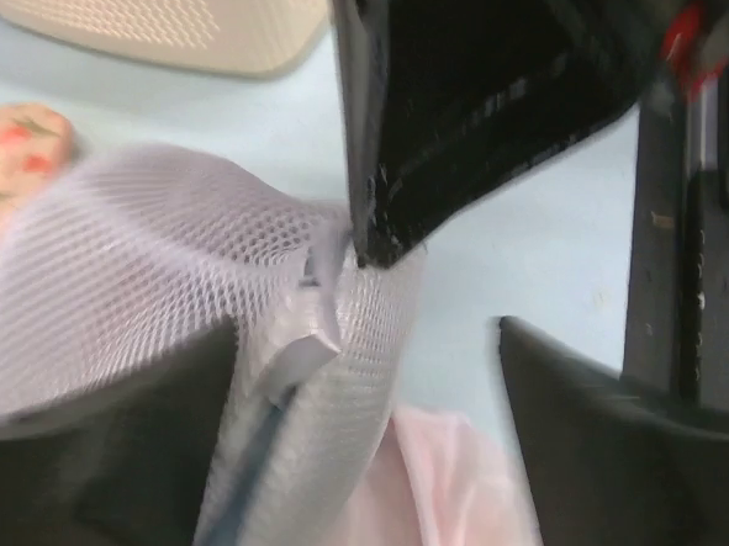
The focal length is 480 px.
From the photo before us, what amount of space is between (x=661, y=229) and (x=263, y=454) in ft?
0.99

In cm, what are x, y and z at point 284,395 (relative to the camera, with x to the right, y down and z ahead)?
(-2.3, 3.5, 13.9)

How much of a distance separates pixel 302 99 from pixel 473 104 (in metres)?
0.31

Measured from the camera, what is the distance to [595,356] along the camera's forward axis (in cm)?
28.9

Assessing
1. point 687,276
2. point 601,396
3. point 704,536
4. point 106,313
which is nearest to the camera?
point 704,536

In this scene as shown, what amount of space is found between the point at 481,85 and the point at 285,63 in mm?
328

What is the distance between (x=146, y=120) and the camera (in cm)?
40.4

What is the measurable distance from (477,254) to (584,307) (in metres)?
0.07

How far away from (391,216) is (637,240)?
10.04 inches

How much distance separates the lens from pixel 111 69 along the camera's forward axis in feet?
1.42

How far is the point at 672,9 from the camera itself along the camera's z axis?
0.08m

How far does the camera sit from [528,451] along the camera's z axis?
12.2 cm

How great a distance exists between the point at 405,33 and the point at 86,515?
97 millimetres

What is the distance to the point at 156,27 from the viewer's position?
0.37 m

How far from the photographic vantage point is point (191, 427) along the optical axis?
0.371 feet

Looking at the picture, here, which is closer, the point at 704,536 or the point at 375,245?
the point at 704,536

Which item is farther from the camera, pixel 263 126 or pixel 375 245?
pixel 263 126

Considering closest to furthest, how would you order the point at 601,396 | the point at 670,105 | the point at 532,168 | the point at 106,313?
the point at 601,396 < the point at 532,168 < the point at 106,313 < the point at 670,105

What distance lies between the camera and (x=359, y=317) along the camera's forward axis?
0.476 ft

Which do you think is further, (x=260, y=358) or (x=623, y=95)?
(x=260, y=358)

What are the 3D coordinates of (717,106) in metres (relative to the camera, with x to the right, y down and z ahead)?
(0.250, -0.118, 0.334)

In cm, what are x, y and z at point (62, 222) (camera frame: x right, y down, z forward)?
(-10.7, -1.8, 17.0)

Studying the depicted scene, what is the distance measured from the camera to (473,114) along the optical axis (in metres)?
0.11
